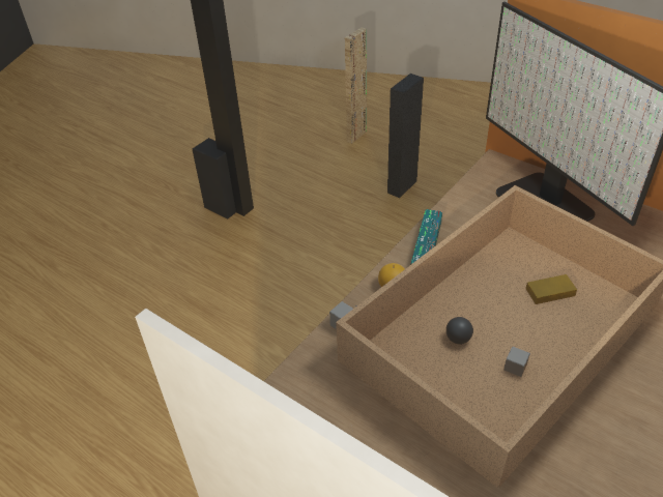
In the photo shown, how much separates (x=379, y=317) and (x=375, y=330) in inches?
1.38

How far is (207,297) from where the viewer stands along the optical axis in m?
2.637

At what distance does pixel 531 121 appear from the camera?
5.356 ft

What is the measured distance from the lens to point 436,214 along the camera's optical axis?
5.366ft

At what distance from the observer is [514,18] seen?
1560mm

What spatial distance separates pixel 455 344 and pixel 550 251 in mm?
384

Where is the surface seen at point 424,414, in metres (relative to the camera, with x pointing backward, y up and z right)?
(-1.209, -0.304, 0.170)

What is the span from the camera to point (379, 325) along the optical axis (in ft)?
4.579

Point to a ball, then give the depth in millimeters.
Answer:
(459, 330), 1343 millimeters

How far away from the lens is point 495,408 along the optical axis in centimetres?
126.2

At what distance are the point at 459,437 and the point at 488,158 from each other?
0.945m

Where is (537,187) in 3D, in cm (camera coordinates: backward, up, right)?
(-174.5, 16.1, 54.7)

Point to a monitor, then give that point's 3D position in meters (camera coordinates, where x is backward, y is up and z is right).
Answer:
(577, 117), at (-1.489, 0.298, 0.560)

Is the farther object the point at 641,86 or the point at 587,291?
the point at 587,291

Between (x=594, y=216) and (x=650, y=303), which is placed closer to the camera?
(x=650, y=303)

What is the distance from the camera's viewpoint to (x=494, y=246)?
1.593 m

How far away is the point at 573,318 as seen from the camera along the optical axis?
1.419 meters

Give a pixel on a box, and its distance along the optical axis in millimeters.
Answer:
(428, 233), 1586 millimeters

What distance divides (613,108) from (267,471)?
1015mm
